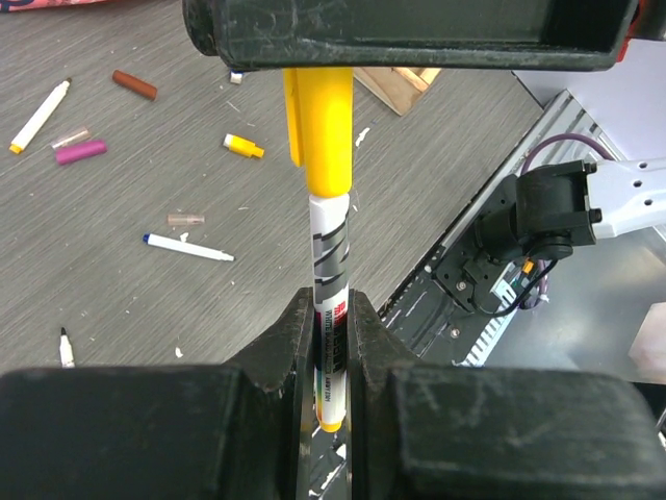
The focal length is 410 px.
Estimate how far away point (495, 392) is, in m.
0.033
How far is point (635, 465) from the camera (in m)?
0.030
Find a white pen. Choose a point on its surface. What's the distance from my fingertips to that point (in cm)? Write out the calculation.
Where the fingertips would meet: pixel (327, 298), depth ~ 14.9 cm
White pen: pixel (19, 143), depth ~ 35.0 cm
Forward = object depth - fingertip depth = 35.0 - 14.9 = 20.1 cm
Right of the fingertips ~ -27.1 cm
Down from the fingertips ~ -11.1 cm
Total distance = sqrt(forward**2 + right**2 + down**2) = sqrt(20.1**2 + (-27.1)**2 + (-11.1)**2) = 35.5 cm
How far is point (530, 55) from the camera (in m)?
0.079
